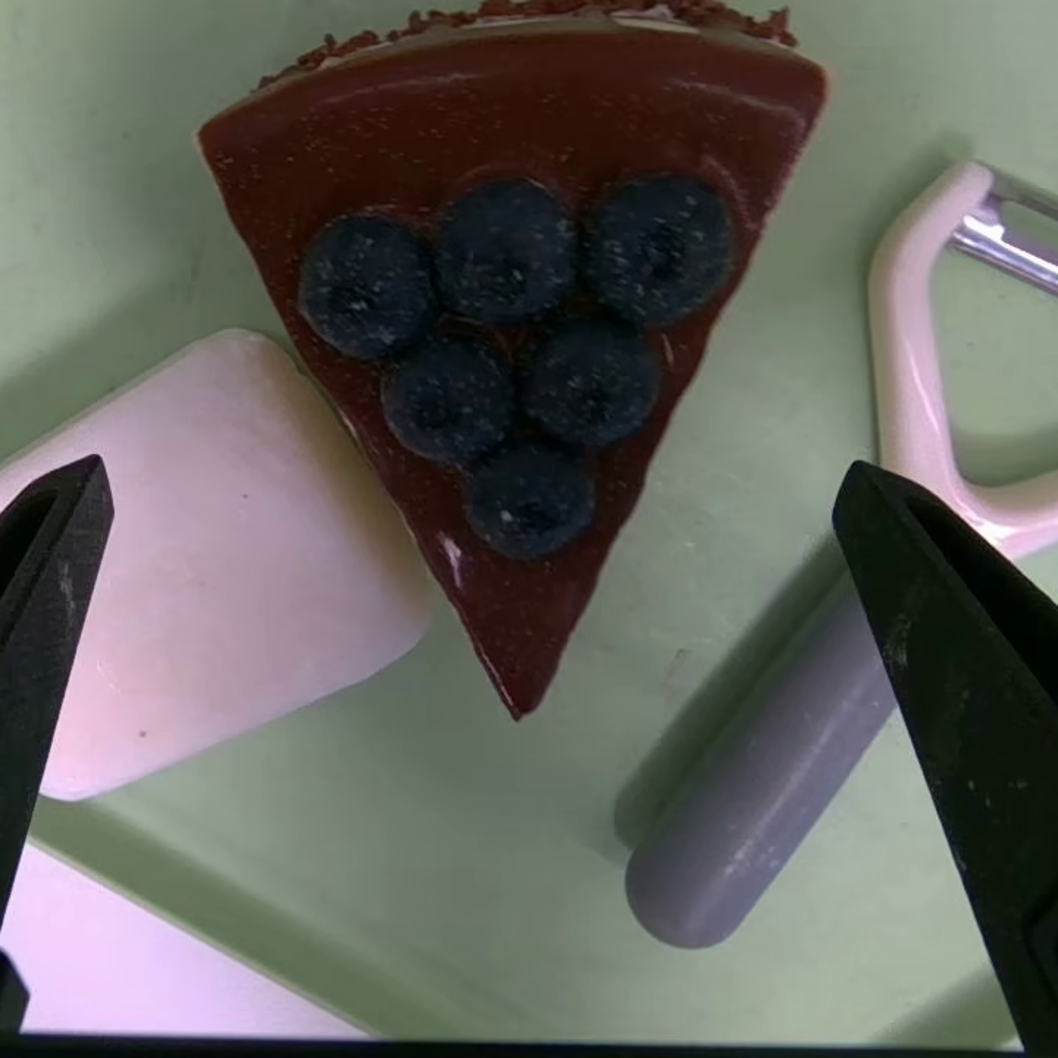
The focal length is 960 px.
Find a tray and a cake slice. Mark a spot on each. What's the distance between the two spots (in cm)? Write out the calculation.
Tray: at (382, 847), depth ~ 20.6 cm
Cake slice: at (500, 174), depth ~ 10.2 cm
Offset in the image plane ~ 10.7 cm
Depth offset = 20.6 - 10.2 = 10.4 cm
Total distance = sqrt(offset in the image plane**2 + depth offset**2) = sqrt(10.7**2 + 10.4**2) = 14.9 cm
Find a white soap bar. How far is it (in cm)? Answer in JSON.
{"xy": [265, 585], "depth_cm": 14.9}
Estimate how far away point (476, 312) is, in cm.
10.5
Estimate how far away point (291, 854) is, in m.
0.210
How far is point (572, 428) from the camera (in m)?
0.110
